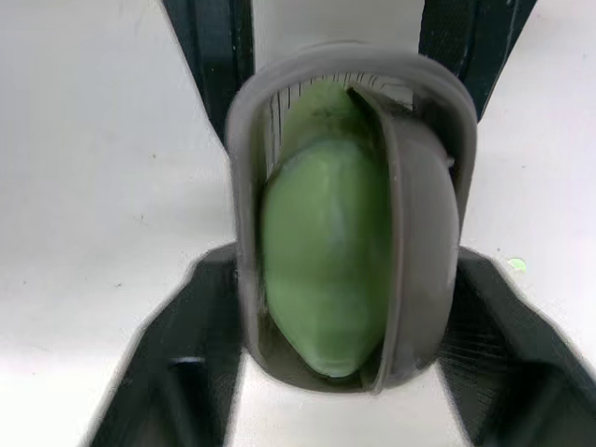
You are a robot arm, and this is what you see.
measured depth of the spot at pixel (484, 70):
78 millimetres
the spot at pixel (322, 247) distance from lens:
60 millimetres
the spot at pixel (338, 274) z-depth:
61 millimetres
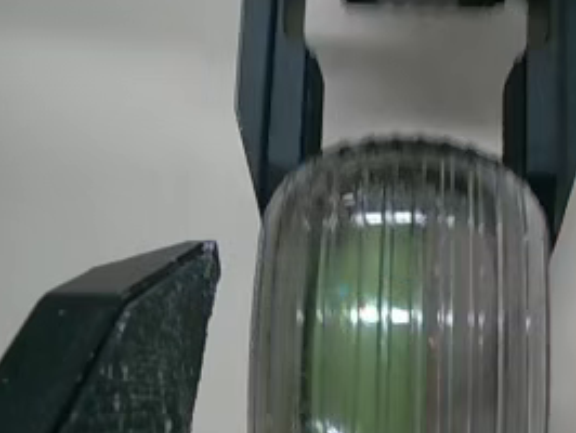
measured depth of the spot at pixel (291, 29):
179 millimetres
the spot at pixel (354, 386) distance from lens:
124 millimetres
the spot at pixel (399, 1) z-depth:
205 millimetres
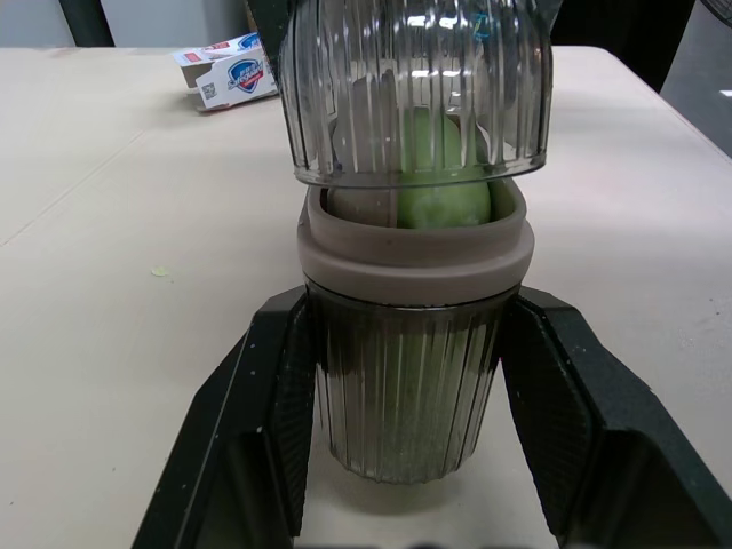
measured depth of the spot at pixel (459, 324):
78 millimetres
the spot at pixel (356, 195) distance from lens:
76 millimetres
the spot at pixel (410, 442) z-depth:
96 millimetres
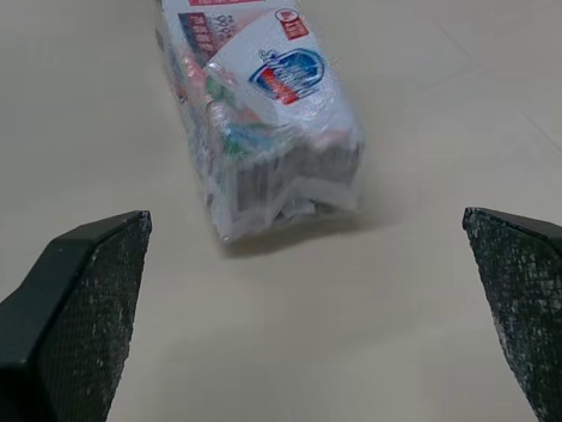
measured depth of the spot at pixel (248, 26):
191 millimetres
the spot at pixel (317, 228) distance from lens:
183 millimetres
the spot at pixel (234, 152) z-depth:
145 millimetres
